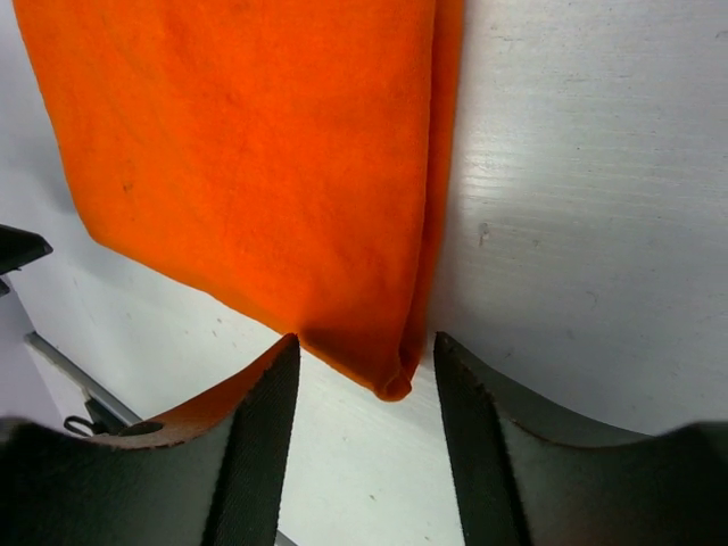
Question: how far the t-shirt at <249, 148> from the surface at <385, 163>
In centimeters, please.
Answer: 5.1 cm

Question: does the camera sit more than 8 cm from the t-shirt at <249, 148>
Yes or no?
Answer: yes

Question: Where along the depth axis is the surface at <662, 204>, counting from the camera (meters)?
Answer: 0.093 m

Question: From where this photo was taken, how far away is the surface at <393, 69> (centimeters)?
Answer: 10.3 cm

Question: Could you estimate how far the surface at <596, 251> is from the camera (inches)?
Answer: 4.2 in

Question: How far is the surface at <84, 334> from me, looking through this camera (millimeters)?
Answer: 443 mm

